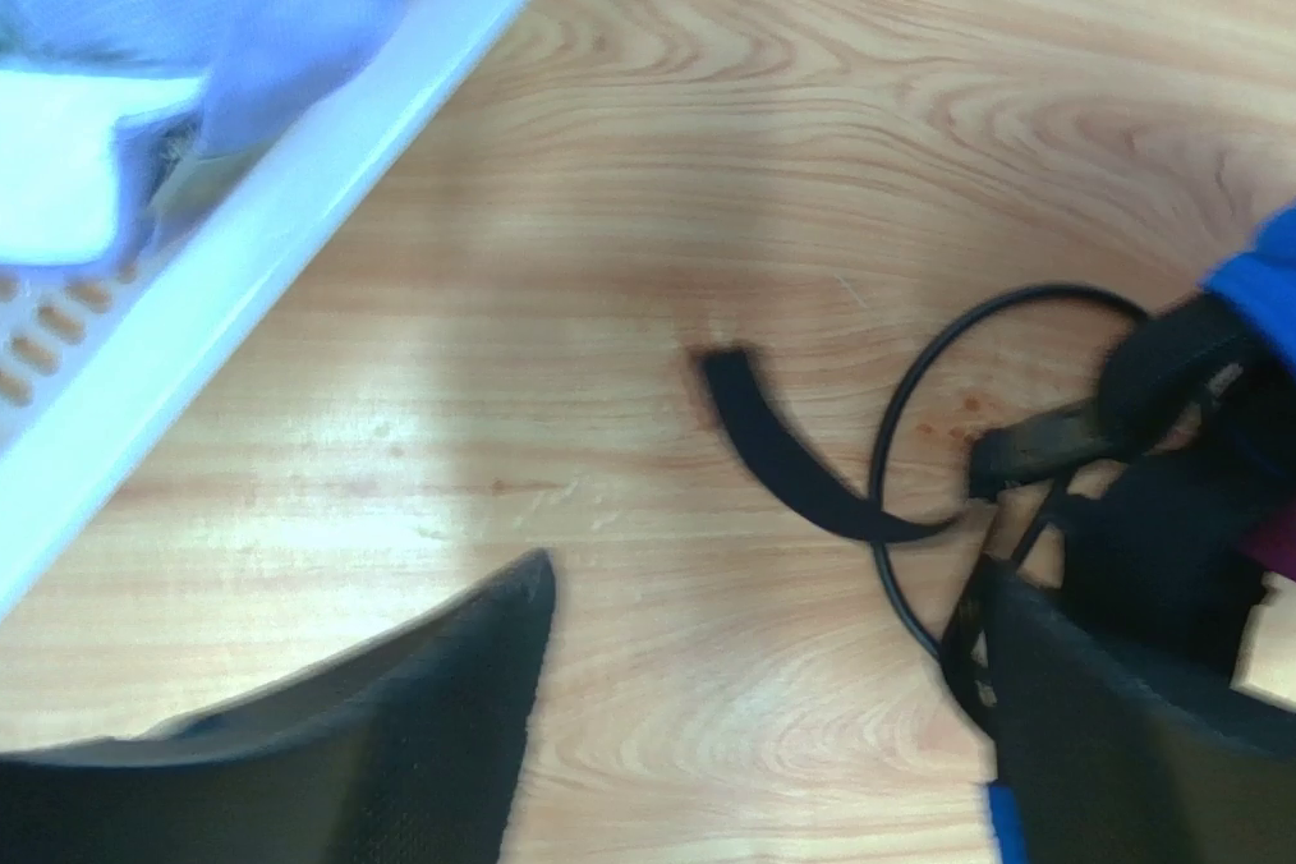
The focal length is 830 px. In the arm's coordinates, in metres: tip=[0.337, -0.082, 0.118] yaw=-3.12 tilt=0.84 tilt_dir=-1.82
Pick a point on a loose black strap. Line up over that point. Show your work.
Loose black strap: at (785, 451)
Spot straight below the gripper: (665, 504)
Error right in the image ≈ 0.038 m
Error up in the image ≈ 0.016 m
Image right, in the arm's axes = (cos(yaw), sin(yaw)) = (cos(-3.12), sin(-3.12)) = (-1.000, -0.022)
Image up, in the arm's axes = (-sin(yaw), cos(yaw)) = (0.022, -1.000)
Move = error right × image right + error up × image up = 0.038 × (-1.000, -0.022) + 0.016 × (0.022, -1.000) = (-0.038, -0.017) m
Goal = tip + move = (0.337, -0.082) + (-0.038, -0.017) = (0.299, -0.099) m
Distance to move = √((-0.038)² + (-0.017)²) = 0.042 m
Lined up before the move (within 0.02 m)? 0.042 ≥ 0.02, so no
